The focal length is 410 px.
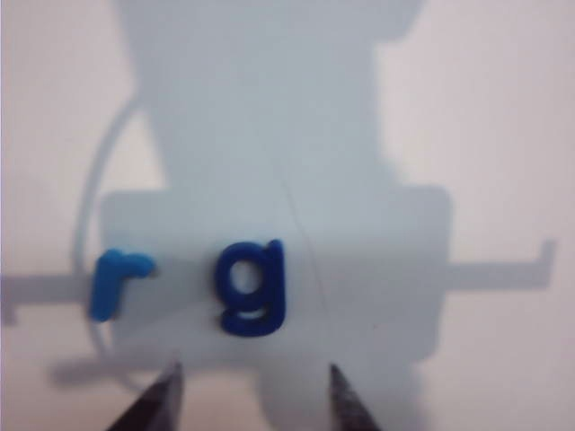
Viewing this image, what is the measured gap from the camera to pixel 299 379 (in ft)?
0.498

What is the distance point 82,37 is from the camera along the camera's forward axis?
0.118 m

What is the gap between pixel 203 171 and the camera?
0.130 meters

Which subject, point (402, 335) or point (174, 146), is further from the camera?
point (402, 335)

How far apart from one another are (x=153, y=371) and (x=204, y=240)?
0.053 m

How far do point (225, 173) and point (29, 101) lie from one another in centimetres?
6.1

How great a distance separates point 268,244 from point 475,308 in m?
0.079

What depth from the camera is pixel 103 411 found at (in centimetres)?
15.0

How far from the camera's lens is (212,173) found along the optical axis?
0.428 feet

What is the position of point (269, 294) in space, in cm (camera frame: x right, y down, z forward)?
(-0.8, 2.7, 13.6)

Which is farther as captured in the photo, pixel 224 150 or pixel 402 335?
pixel 402 335

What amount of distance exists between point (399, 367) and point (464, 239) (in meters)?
0.054

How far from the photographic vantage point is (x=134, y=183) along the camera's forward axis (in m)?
0.130

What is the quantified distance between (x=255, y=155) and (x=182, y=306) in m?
0.058

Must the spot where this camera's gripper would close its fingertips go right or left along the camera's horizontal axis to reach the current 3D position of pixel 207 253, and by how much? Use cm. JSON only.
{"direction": "left", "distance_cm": 2.0}

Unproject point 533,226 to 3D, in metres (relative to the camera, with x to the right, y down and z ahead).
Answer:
(0.083, 0.004, 0.142)

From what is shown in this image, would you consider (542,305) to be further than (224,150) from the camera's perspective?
Yes

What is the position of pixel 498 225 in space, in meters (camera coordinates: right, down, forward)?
(0.071, 0.004, 0.141)

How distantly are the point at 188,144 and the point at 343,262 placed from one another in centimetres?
6.5

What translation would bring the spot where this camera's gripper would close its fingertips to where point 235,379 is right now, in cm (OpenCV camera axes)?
(-1.2, 2.3, 5.4)

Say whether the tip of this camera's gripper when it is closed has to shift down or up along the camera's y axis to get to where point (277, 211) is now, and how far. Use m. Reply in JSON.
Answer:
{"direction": "up", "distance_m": 0.038}

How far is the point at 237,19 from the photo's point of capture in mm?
119

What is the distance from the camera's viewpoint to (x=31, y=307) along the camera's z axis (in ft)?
0.452

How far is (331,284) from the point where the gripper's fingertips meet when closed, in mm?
54

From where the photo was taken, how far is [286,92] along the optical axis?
0.125 meters
